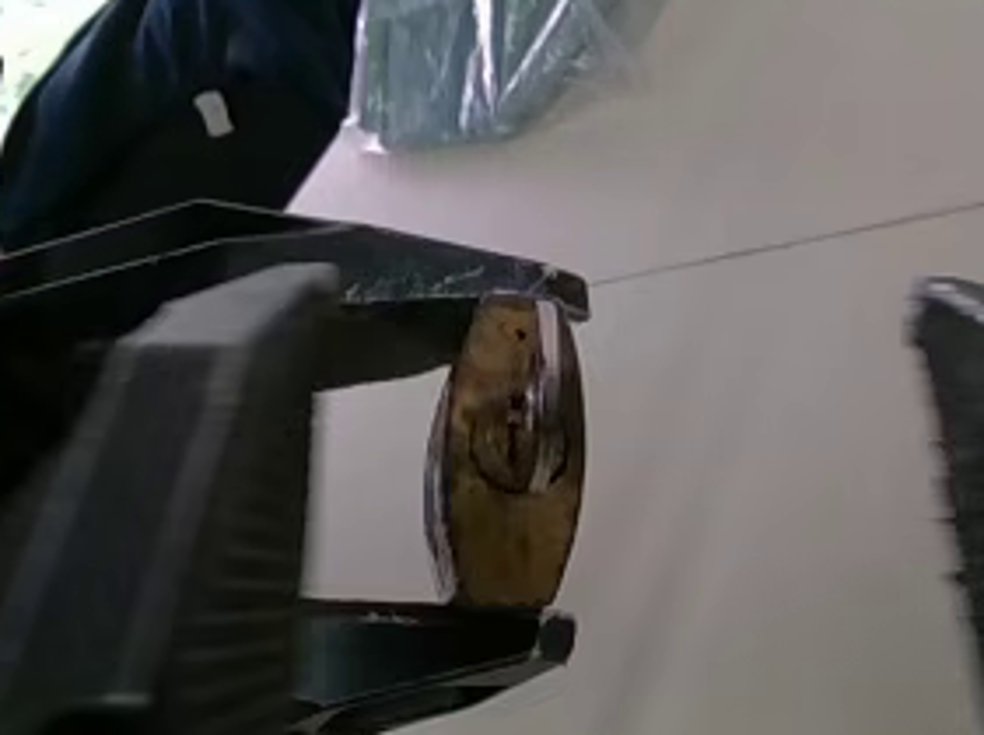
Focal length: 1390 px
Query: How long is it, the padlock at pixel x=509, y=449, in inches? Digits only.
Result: 1.1
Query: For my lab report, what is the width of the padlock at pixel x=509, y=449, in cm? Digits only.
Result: 1.4
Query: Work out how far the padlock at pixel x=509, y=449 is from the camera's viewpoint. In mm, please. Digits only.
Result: 127
